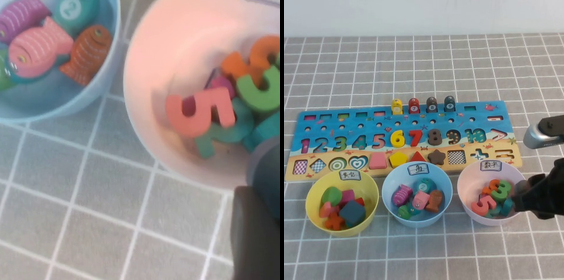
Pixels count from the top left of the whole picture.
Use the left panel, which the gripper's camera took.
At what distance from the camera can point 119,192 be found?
9.76 inches

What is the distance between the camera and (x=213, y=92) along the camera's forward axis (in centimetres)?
21.5

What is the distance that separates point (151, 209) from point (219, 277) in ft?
0.193

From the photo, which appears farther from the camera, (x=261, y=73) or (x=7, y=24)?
(x=7, y=24)

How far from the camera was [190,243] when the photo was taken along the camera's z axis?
233mm

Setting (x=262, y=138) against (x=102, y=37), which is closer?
(x=262, y=138)

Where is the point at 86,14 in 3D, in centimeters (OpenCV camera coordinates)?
(-3.5, -8.3, 25.0)

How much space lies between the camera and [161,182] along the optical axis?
0.794 feet

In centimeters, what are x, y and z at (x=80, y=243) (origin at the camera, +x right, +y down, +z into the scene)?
(-4.0, 7.0, 25.1)

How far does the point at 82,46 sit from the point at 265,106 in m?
0.122

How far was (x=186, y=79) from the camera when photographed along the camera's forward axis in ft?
0.790

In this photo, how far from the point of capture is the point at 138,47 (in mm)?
212

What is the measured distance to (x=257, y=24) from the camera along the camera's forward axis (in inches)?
9.02

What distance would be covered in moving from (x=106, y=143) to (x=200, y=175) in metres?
0.076

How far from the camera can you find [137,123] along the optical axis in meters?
0.206

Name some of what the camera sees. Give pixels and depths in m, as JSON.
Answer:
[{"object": "bowl", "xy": [149, 72], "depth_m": 0.225}]

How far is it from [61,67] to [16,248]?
12.9 centimetres
